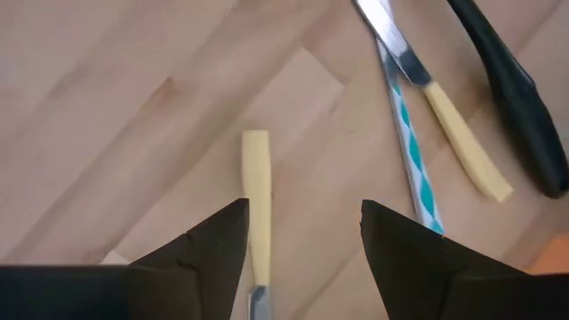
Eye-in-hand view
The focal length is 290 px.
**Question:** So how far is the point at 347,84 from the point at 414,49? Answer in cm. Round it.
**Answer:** 6

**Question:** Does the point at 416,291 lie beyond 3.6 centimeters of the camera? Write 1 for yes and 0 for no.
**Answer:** 1

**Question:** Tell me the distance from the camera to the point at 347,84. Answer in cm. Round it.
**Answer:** 21

